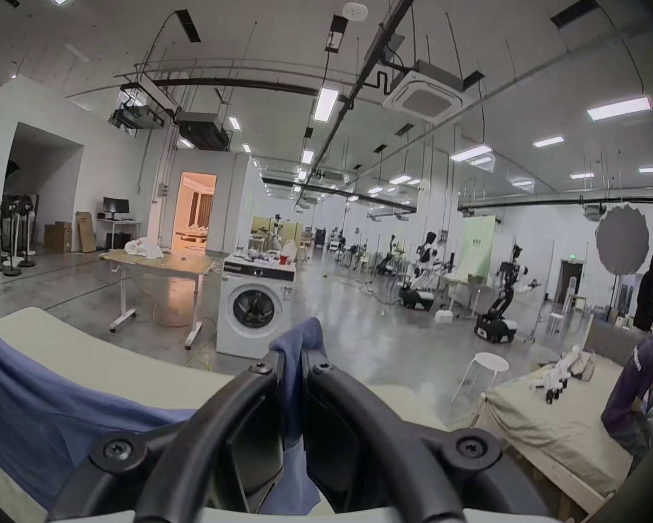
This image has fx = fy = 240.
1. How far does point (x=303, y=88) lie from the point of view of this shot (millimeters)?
roughly 3621 millimeters
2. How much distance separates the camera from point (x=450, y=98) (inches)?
roughly 99.5 inches
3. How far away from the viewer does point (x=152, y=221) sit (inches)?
roughly 211.0 inches
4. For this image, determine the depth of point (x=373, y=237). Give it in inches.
roughly 321.1 inches
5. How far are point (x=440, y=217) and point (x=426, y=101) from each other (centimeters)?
roughly 446.3 centimeters
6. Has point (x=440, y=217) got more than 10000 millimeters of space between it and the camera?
no
